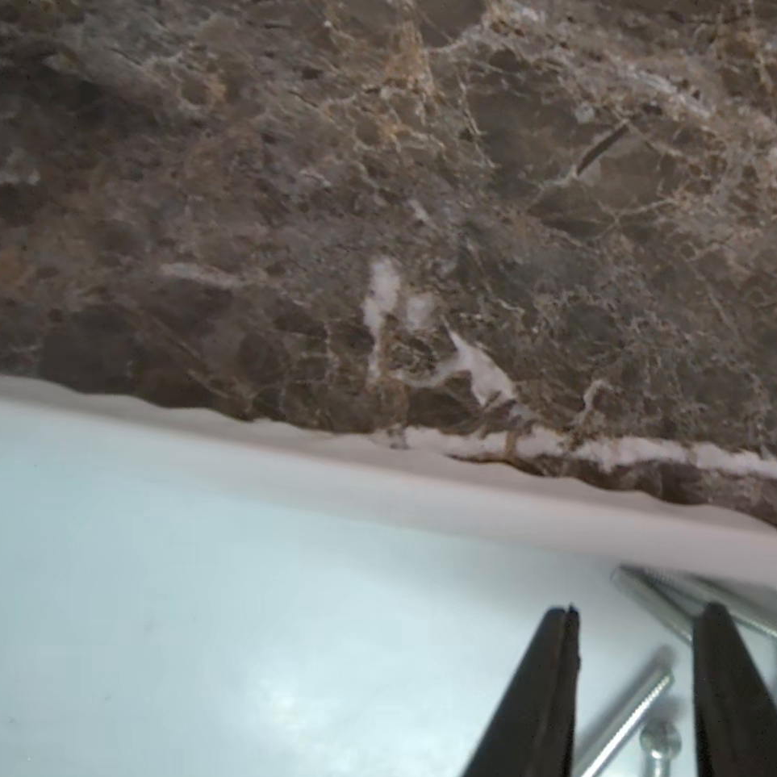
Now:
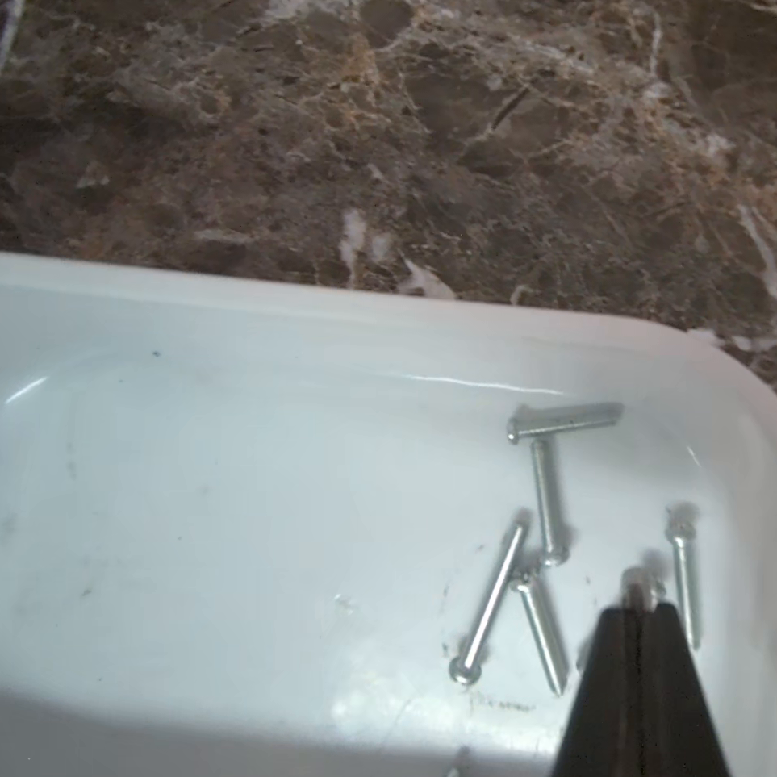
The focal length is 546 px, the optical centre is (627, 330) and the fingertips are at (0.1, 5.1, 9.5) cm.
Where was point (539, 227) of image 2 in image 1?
[627, 307]
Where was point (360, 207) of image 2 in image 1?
[394, 256]
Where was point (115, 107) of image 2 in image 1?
[57, 78]
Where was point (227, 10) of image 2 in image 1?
out of view
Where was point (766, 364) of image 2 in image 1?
out of view
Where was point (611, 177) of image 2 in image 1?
[723, 253]
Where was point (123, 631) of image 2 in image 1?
out of view
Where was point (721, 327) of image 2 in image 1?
out of view
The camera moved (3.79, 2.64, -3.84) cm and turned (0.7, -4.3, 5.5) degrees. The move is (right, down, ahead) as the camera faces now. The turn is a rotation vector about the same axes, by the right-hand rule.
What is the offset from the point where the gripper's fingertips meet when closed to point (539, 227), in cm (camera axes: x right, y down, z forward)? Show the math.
Same point in image 1: (627, 307)
Lens distortion: small
Corrected for the turn = (627, 307) rotated by (-0.7, 4.3, -5.5) degrees = (666, 312)
Disparity in x = 666 − 539 = 127 px
Pixels from centre = 666 − 627 = 39 px
Depth = (focal length × move right − pixels from centre × move ahead) / disparity = (546 × 3.79 − 39 × (-3.84)) / 127 = (2069.34 − (-149.76)) / 127 = 2219.1 / 127 = 17.5 cm
Right of the camera ≈ -2.8 cm
Down from the camera ≈ -3.1 cm
From the fingertips = (right, down, depth) − fingertips = (-2.8, -3.1, 17.5) − (0.1, 5.1, 9.5) = (-2.9, -8.2, 8.0) cm
Would closing now pinch that exact spot? no
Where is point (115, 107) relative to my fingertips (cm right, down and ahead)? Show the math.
Same point in image 1: (57, 78)
Lens distortion: small
Corrected for the turn = (57, 78) rotated by (-0.7, 4.3, -5.5) degrees = (120, 153)
Disparity in y = 153 − 107 = 46 px
Pixels from centre = 153 − 330 = -177 px
Depth = (focal length × move down − pixels from centre × move ahead) / disparity = (546 × 2.64 − (-177) × (-3.84)) / 46 = (1441.44 − 679.68) / 46 = 761.76 / 46 = 16.6 cm
Right of the camera ≈ -15.7 cm
Down from the camera ≈ -6.3 cm
From the fingertips = (right, down, depth) − fingertips = (-15.7, -6.3, 16.6) − (0.1, 5.1, 9.5) = (-15.8, -11.4, 7.1) cm
Would closing now pinch that exact spot? no
